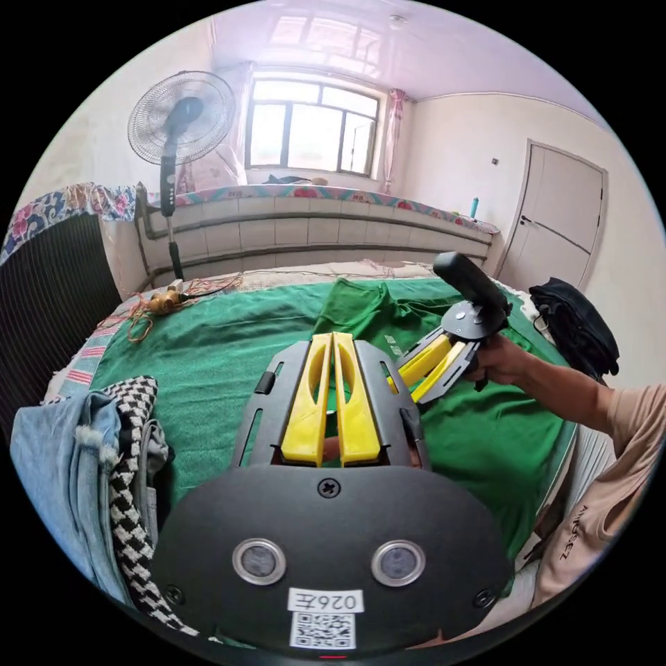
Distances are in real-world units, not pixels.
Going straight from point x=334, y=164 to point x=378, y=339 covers 403.8 cm.
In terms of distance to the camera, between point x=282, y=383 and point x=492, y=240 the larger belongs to point x=492, y=240.
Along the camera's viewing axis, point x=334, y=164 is 281.5 cm out.
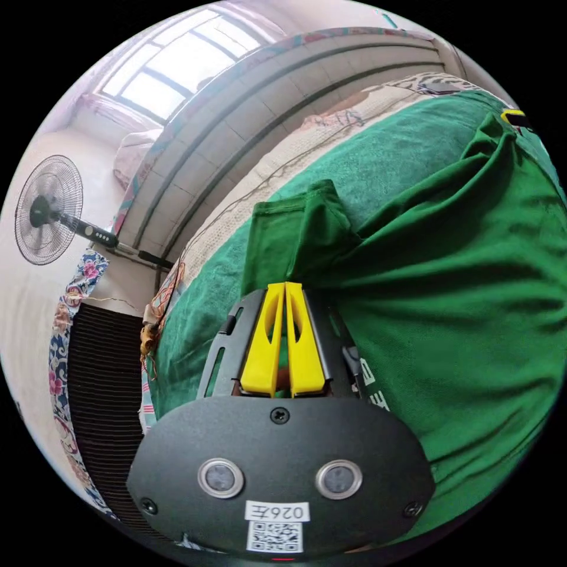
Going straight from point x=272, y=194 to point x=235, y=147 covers 87.4 cm.
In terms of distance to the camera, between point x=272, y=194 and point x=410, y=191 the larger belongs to point x=272, y=194.
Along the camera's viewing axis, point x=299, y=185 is 27.5 cm out.
